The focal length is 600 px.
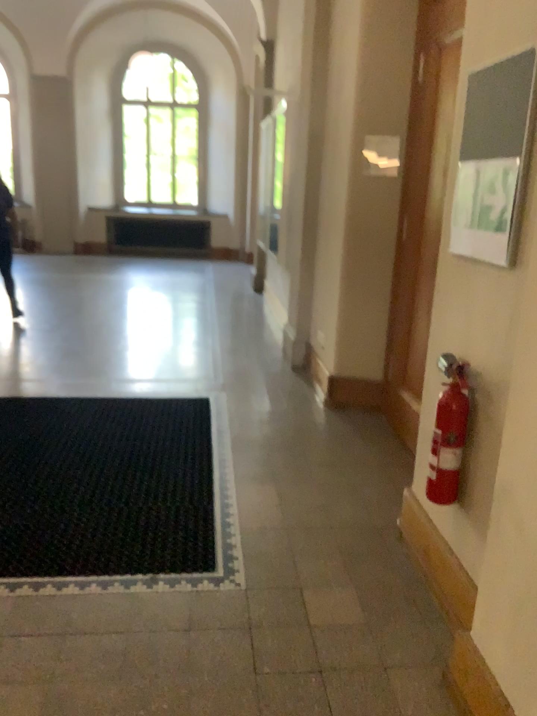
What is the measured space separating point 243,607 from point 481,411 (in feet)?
3.43

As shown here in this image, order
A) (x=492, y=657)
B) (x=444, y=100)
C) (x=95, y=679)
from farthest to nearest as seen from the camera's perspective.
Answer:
1. (x=444, y=100)
2. (x=95, y=679)
3. (x=492, y=657)

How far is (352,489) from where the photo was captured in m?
2.95

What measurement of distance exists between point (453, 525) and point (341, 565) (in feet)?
1.65

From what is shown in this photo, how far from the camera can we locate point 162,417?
12.3ft

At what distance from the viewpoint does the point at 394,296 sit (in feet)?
12.4

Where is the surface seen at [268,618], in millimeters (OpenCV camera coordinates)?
(4, 907, 2035)

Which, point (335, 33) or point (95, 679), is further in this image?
point (335, 33)

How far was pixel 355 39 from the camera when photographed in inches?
139

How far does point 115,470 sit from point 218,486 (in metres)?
0.55

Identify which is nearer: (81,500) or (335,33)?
(81,500)

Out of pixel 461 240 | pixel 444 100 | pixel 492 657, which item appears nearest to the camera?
pixel 492 657

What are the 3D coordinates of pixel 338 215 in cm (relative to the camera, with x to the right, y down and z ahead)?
(46, -88, 390)

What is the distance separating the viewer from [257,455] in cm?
327

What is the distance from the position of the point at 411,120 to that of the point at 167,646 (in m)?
3.07

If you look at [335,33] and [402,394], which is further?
[335,33]

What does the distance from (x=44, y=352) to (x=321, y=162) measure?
2696 millimetres

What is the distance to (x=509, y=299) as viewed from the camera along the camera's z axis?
66.9 inches

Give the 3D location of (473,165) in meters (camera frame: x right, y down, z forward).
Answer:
(0.67, -0.60, 1.96)

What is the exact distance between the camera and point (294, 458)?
10.7 ft

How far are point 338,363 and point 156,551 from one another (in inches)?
79.4

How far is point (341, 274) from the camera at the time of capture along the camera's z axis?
12.7 ft

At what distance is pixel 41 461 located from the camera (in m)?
3.08
